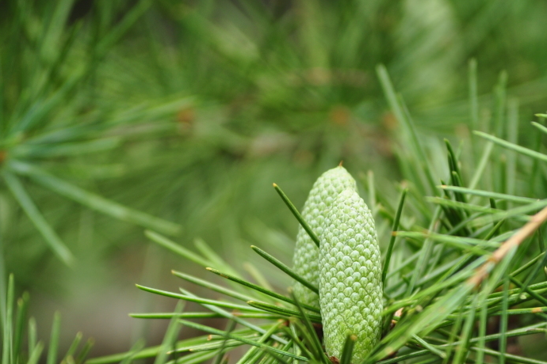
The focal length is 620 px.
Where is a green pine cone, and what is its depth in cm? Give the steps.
Position in the image: (350, 277)
Edges: (349, 190), (353, 362)
Size in pixels = √((353 - 349)² + (362 - 190)²) = 172 px
Actual size ≈ 3.4 cm
Distance from the camera = focal length · actual size / size in pixels = 620 · 3.4 / 172 = 12.3 cm
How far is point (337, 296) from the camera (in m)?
0.122
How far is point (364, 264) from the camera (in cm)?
12.2
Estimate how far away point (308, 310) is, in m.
0.141
